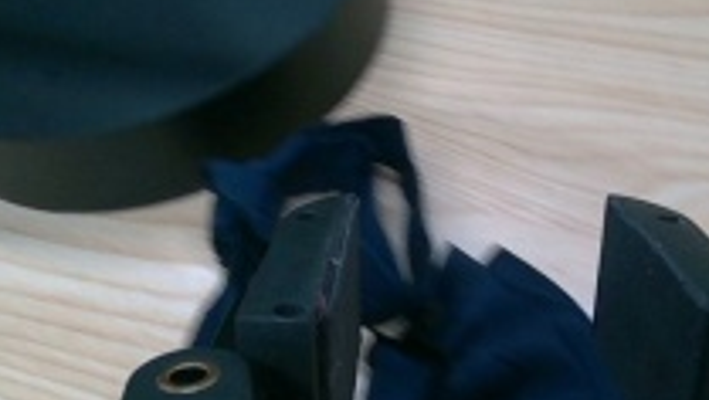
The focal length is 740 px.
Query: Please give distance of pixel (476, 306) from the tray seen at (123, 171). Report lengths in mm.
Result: roughly 96 mm
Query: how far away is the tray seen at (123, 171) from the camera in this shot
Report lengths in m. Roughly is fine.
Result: 0.19 m from the camera.
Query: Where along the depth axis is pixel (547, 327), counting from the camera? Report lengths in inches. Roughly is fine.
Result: About 6 in from the camera.
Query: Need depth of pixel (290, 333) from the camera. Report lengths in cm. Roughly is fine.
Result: Around 7 cm.
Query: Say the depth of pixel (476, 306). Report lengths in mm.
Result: Close to 148 mm.
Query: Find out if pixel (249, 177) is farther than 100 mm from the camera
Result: Yep.
